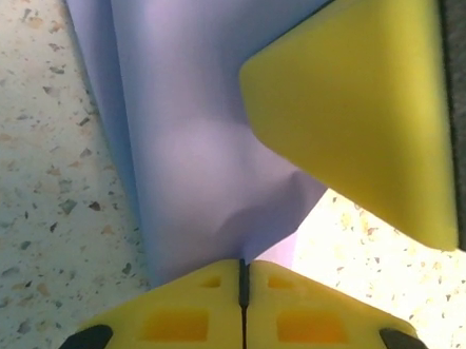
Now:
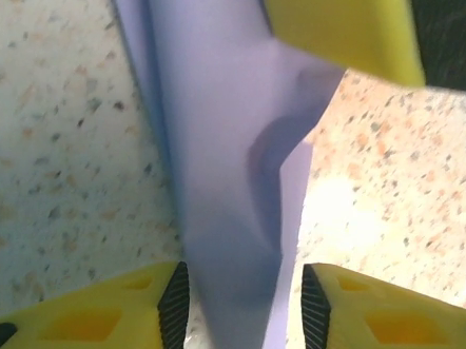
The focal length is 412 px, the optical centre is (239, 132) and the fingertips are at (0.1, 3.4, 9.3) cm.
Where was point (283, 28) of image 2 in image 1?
[260, 126]
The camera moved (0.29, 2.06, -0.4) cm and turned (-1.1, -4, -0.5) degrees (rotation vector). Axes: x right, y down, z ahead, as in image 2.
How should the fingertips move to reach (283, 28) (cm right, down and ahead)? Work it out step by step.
Same point in image 1: (260, 126)
Lens distortion: small
Without the rotation = (260, 126) rotated by (1.1, 4, 0.5) degrees = (289, 118)
Parallax in y = 118 - 28 = 90 px
Pixels from centre = 118 - 132 = -14 px
Depth = (focal length * move down - pixels from centre * move ahead) / parallax = (412 * 2.06 - (-14) * (-0.4)) / 90 = (848.72 - 5.6) / 90 = 843.12 / 90 = 9.4 cm
Right of the camera = (x - centre x) * depth / focal length = (283 - 239) * 9.4 / 412 = 1.0 cm
Down from the camera = (y - centre y) * depth / focal length = (28 - 132) * 9.4 / 412 = -2.4 cm
Offset = (right, down, depth) - fingertips = (1.0, -2.4, 9.4) - (0.1, 3.4, 9.3) = (0.9, -5.8, 0.1) cm
Between the fingers? no
